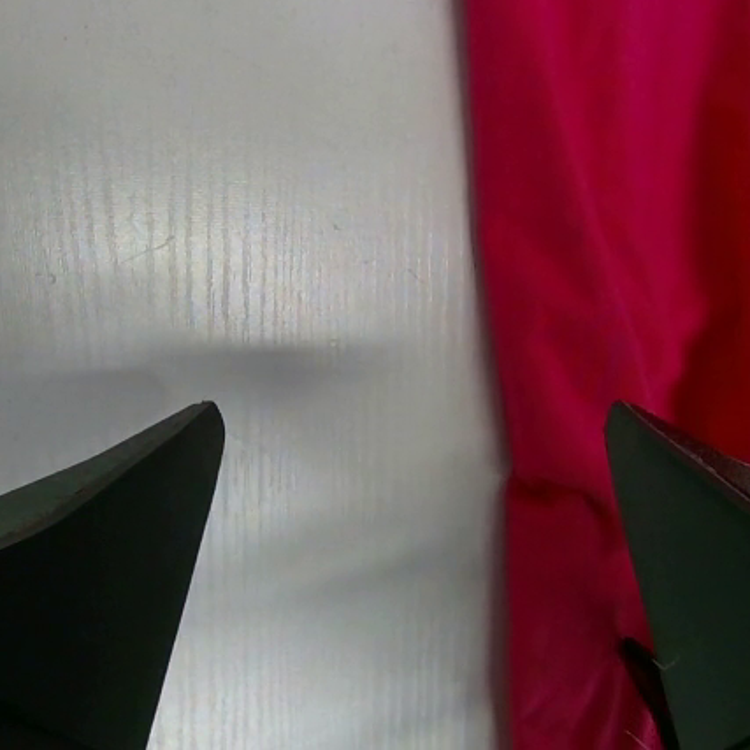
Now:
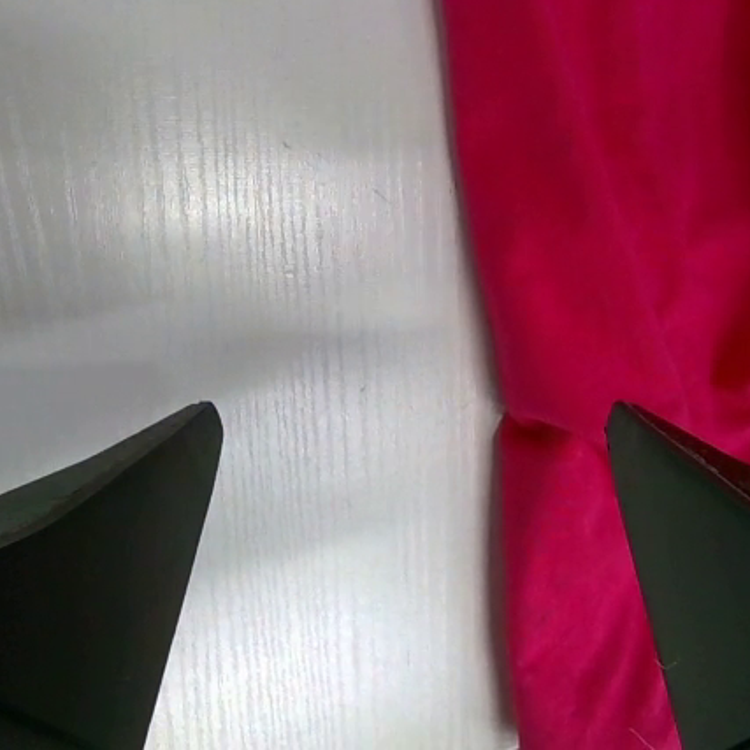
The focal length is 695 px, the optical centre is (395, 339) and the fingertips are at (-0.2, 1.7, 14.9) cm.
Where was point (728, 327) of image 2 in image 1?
[689, 396]
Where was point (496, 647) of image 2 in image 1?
[498, 704]
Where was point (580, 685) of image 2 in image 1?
[574, 737]
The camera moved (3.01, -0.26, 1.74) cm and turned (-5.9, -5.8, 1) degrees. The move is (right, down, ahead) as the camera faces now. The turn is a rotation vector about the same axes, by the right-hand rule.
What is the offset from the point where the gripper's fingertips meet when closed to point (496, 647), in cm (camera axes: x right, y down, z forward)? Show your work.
Match in image 1: (498, 704)
Lens distortion: small
With the camera's turn undone = (498, 704) rotated by (5.9, 5.8, -1) degrees = (570, 621)
Parallax in x = 570 − 496 = 74 px
Pixels from centre = 570 − 395 = 175 px
Depth = (focal length × move right − pixels from centre × move ahead) / parallax = (695 × 3.01 − 175 × 1.74) / 74 = (2091.95 − 304.5) / 74 = 1787.45 / 74 = 24.2 cm
Right of the camera = (x − centre x) × depth / focal length = (496 − 395) × 24.2 / 695 = 3.5 cm
Down from the camera = (y − centre y) × depth / focal length = (647 − 339) × 24.2 / 695 = 10.7 cm
From the fingertips = (right, down, depth) − fingertips = (3.5, 10.7, 24.2) − (-0.2, 1.7, 14.9) = (3.7, 9.0, 9.3) cm
Is that point where the fingertips would close? no
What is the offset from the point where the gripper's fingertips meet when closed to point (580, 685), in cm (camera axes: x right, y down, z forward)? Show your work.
Match in image 1: (574, 737)
Lens distortion: small
With the camera's turn undone = (574, 737) rotated by (5.9, 5.8, -1) degrees = (646, 654)
Parallax in x = 646 − 580 = 66 px
Pixels from centre = 646 − 395 = 251 px
Depth = (focal length × move right − pixels from centre × move ahead) / parallax = (695 × 3.01 − 251 × 1.74) / 66 = (2091.95 − 436.74) / 66 = 1655.21 / 66 = 25.1 cm
Right of the camera ≈ 6.8 cm
Down from the camera ≈ 12.7 cm
From the fingertips = (right, down, depth) − fingertips = (6.8, 12.7, 25.1) − (-0.2, 1.7, 14.9) = (7.0, 11.0, 10.2) cm
Is that point where the fingertips would close? no
